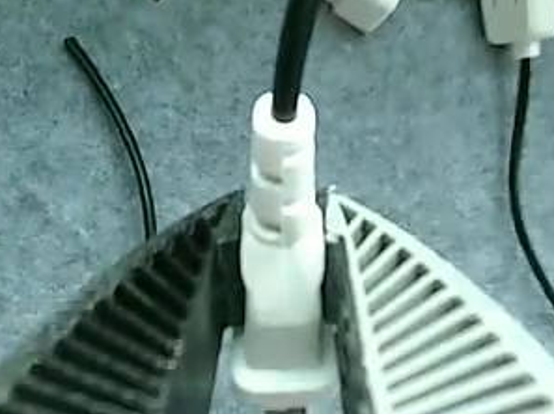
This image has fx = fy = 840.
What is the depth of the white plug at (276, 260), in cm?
12.3
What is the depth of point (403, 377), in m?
0.091
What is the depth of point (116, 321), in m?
0.101
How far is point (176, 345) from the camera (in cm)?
9.9
